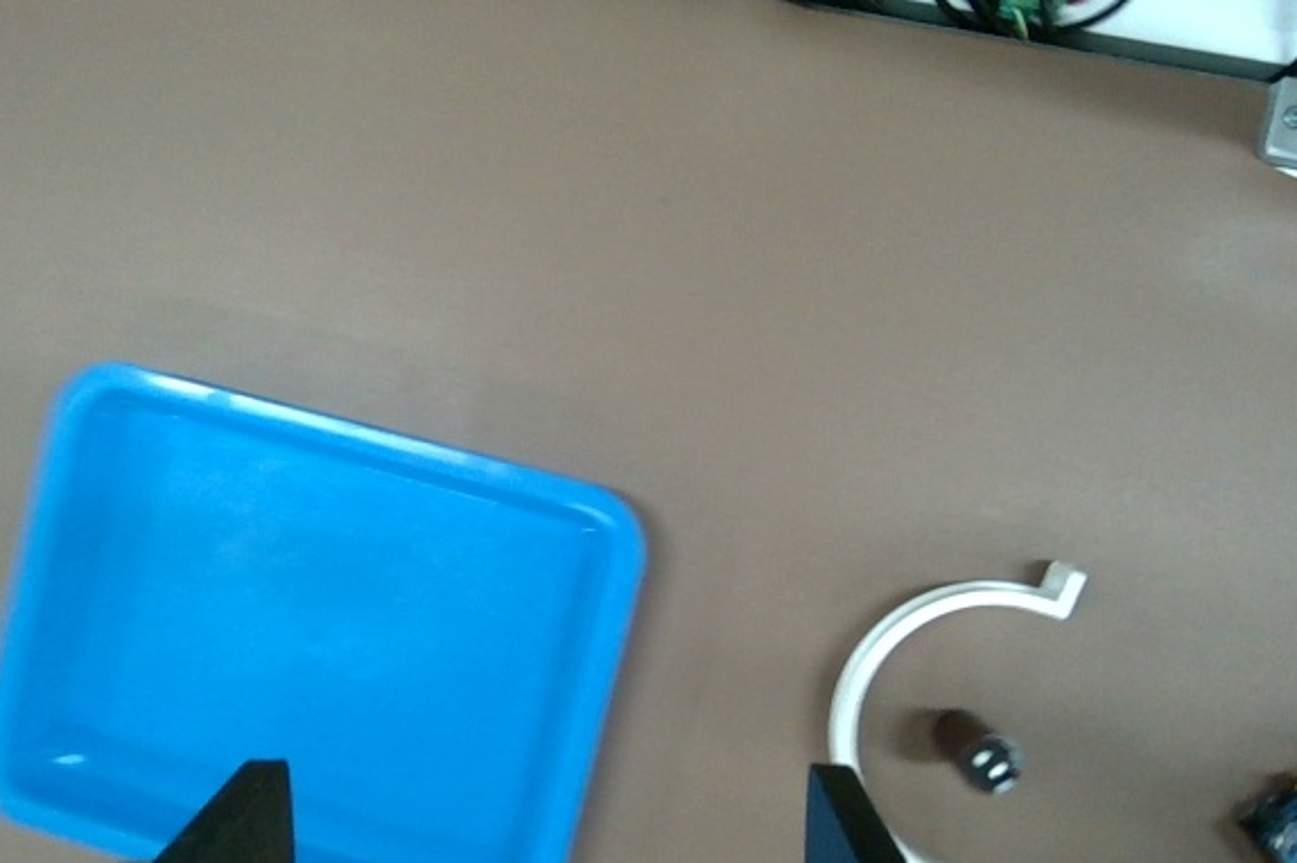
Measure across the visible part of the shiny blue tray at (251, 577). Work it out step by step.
Actual span ~ 33.8 cm
Edges: (11, 588), (597, 741)
Span in pixels = sqrt((597 - 11)**2 + (741 - 588)**2) = 606 px
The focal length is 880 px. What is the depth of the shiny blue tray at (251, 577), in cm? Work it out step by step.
Depth = focal length * actual span / span in pixels = 880 * 33.8 / 606 = 49.1 cm
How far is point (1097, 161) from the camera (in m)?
0.454
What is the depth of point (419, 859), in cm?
49.3
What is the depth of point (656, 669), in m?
0.478
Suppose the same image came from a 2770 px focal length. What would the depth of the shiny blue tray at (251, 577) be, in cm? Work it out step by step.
Depth = focal length * actual span / span in pixels = 2770 * 33.8 / 606 = 154.5 cm
